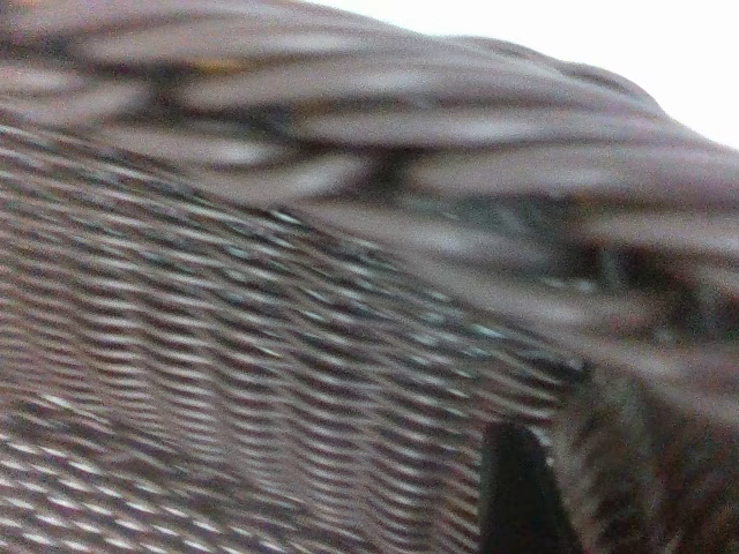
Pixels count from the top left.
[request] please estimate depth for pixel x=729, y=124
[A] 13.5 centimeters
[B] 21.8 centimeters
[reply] A
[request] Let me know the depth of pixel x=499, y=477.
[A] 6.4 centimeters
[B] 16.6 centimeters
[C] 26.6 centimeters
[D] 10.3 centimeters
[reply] D
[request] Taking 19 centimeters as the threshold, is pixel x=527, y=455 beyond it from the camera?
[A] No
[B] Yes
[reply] A
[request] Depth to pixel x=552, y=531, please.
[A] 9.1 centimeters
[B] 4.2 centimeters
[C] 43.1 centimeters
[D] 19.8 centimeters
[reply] A
